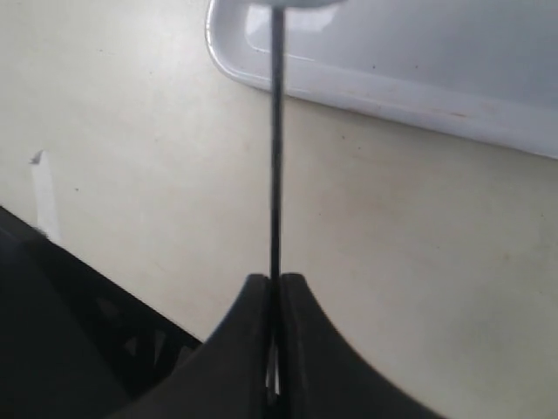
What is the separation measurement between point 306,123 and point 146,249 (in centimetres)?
12.4

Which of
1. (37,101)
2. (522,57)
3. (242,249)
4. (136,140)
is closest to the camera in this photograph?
(522,57)

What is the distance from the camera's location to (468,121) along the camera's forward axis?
178mm

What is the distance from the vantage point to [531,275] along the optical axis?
6.83 inches

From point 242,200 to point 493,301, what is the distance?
0.126 meters

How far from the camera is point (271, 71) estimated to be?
0.712 feet

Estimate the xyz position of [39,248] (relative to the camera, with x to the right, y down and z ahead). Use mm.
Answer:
(-160, 38, 291)

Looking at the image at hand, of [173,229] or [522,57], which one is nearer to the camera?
[522,57]

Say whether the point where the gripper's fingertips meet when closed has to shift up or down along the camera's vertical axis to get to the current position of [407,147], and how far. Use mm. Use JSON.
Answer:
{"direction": "up", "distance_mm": 51}

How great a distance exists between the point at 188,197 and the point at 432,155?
0.133 metres

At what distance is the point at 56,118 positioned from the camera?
11.51 inches

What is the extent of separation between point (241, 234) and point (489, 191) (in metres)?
0.122

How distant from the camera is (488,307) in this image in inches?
7.10

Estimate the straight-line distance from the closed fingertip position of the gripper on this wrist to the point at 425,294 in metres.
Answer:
0.098

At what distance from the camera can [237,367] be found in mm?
73

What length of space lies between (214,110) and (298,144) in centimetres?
5.4

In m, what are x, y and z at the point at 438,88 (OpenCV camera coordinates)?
(0.070, -0.044, 0.187)

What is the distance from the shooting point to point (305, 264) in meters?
0.216

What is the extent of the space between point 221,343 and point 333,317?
0.453ft

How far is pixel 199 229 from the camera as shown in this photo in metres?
0.243

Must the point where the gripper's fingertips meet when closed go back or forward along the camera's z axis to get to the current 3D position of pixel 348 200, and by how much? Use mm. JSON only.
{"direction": "forward", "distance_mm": 86}

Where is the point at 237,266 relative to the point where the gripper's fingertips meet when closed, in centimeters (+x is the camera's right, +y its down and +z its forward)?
(-2.1, 0.9, 11.2)

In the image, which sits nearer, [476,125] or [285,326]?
[285,326]

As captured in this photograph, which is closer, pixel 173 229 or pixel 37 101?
pixel 173 229

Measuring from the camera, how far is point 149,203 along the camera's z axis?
10.18 inches

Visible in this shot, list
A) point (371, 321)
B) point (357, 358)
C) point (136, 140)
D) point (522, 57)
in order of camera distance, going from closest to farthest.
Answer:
point (357, 358), point (522, 57), point (371, 321), point (136, 140)

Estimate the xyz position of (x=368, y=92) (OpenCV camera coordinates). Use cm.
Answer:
(4.1, -4.5, 19.7)
